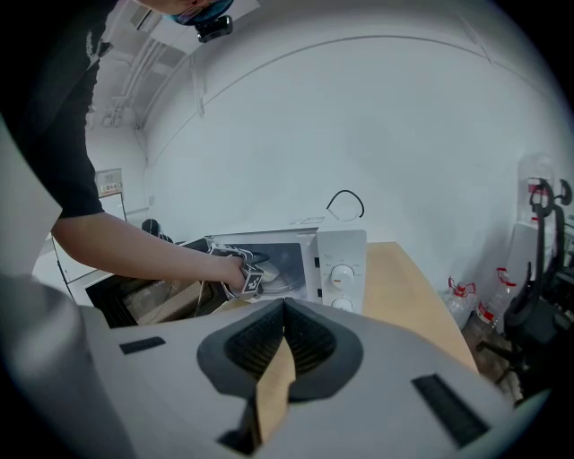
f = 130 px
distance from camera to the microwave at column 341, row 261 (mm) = 200
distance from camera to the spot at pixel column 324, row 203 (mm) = 716
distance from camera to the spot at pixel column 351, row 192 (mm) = 633
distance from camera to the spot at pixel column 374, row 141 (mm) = 536
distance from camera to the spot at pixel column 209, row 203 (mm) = 1039
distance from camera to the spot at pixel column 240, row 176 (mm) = 862
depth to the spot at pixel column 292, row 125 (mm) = 658
